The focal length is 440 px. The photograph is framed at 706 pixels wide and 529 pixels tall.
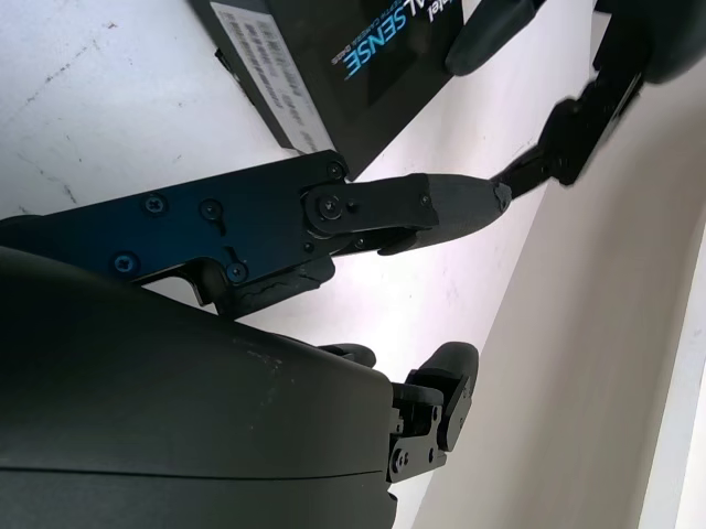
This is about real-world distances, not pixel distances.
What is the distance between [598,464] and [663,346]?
23.8 centimetres

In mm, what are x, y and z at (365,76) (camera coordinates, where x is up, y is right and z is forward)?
(88, 1, 200)

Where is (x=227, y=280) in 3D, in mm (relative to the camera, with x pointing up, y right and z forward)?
(-3, -25, 79)

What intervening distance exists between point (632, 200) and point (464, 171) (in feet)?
1.974

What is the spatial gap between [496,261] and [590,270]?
0.315m

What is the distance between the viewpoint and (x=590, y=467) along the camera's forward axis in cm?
73.5

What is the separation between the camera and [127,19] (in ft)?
0.491

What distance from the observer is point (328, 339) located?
0.314 metres

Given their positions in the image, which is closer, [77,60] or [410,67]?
[77,60]

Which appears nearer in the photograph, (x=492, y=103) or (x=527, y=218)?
(x=492, y=103)

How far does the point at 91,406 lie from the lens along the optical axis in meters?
0.049

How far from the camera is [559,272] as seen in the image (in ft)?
2.661

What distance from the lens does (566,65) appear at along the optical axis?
26.32 inches

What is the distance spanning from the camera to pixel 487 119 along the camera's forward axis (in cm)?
45.2

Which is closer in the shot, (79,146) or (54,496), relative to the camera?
(54,496)

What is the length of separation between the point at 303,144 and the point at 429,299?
11.13 inches

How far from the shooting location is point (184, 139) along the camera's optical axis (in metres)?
0.180

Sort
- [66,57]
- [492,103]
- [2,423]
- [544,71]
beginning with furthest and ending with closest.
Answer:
1. [544,71]
2. [492,103]
3. [66,57]
4. [2,423]

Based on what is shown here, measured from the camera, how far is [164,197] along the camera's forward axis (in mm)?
74

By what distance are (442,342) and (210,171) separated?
0.394 meters

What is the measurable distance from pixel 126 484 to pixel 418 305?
392 mm

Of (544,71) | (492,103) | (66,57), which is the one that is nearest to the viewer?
(66,57)

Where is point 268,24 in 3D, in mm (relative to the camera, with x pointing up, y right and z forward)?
(85, -33, 151)
